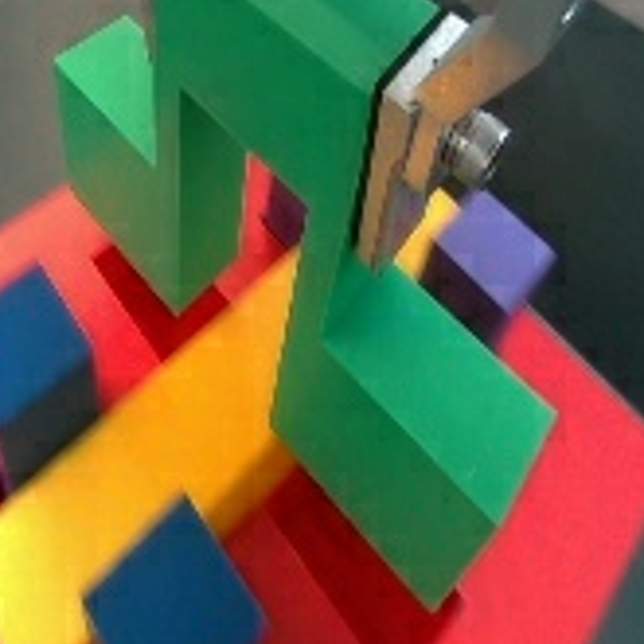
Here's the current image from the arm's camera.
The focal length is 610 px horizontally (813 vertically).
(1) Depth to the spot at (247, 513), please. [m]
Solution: 0.208 m
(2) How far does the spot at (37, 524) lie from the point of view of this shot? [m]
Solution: 0.163 m
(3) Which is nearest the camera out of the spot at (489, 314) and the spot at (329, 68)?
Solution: the spot at (329, 68)
